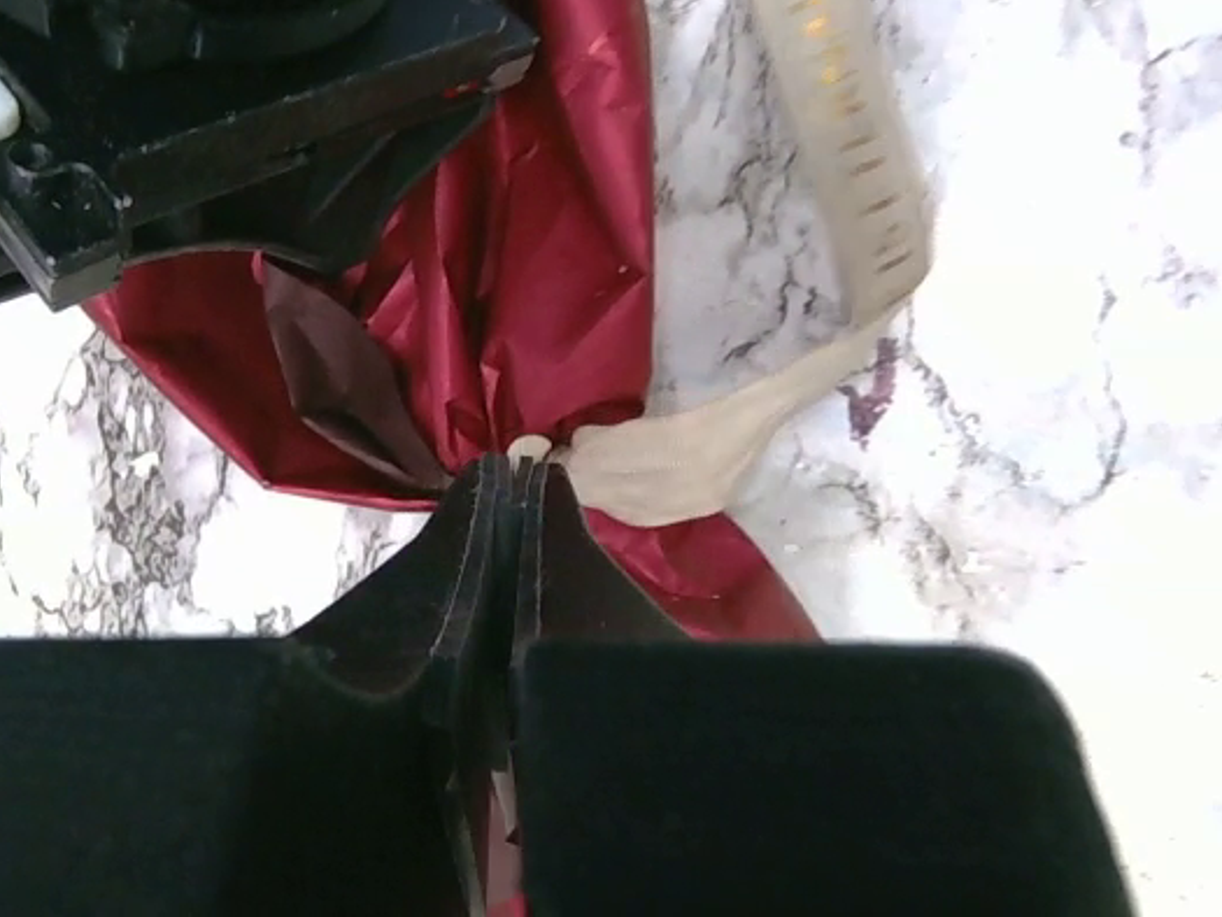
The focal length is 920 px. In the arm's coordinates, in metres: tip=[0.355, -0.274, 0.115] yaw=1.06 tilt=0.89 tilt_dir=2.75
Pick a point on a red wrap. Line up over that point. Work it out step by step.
Red wrap: pixel (508, 294)
Where the gripper would land: (585, 443)
Error right in the picture ~ -0.012 m
Error up in the picture ~ 0.037 m
Picture right, in the arm's axes = (cos(yaw), sin(yaw)) = (cos(1.06), sin(1.06)) = (0.489, 0.872)
Picture up, in the arm's axes = (-sin(yaw), cos(yaw)) = (-0.872, 0.489)
Move = error right * picture right + error up * picture up = -0.012 * (0.489, 0.872) + 0.037 * (-0.872, 0.489) = (-0.038, 0.008) m
Target = tip + move = (0.355, -0.274) + (-0.038, 0.008) = (0.317, -0.266) m
Length of the move = sqrt((-0.038)**2 + 0.008**2) = 0.039 m
Already lined up (within 0.02 m)? 0.039 >= 0.02, so no
